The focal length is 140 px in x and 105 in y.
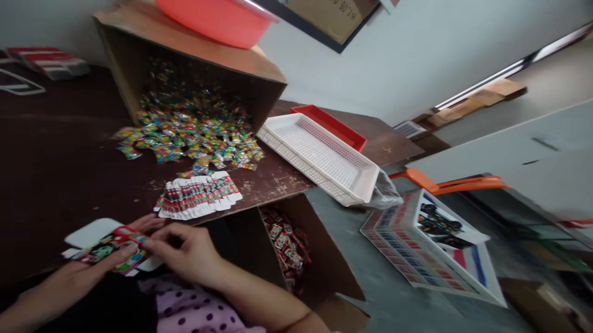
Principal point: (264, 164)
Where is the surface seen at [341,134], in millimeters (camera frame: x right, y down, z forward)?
(581, -301, 1089)

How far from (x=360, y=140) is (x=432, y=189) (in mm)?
1377

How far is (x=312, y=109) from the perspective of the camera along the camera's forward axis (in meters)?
1.14

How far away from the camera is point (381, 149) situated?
128.6 cm

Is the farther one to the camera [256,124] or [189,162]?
[256,124]

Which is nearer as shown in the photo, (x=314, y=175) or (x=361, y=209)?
(x=314, y=175)

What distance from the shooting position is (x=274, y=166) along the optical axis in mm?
596

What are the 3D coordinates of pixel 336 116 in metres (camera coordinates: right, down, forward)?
(0.735, -0.655, 1.477)

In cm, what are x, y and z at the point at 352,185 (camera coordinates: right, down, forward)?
(40.8, 13.4, 67.3)

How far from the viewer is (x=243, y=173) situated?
0.52 m

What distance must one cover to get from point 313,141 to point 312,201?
0.93m

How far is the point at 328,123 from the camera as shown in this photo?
113.4cm

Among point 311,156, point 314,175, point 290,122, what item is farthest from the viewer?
point 290,122

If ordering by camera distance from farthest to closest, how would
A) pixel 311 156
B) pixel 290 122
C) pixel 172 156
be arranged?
1. pixel 290 122
2. pixel 311 156
3. pixel 172 156

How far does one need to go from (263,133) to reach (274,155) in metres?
0.14

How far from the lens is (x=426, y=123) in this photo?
335.2cm

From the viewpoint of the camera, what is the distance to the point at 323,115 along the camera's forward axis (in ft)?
3.76

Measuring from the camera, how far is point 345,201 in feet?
1.90

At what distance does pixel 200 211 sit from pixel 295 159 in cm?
42.7

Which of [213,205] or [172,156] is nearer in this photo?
[213,205]

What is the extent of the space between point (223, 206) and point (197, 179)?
127 millimetres

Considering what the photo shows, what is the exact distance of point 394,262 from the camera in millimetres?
1212

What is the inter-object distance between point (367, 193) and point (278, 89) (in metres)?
0.61
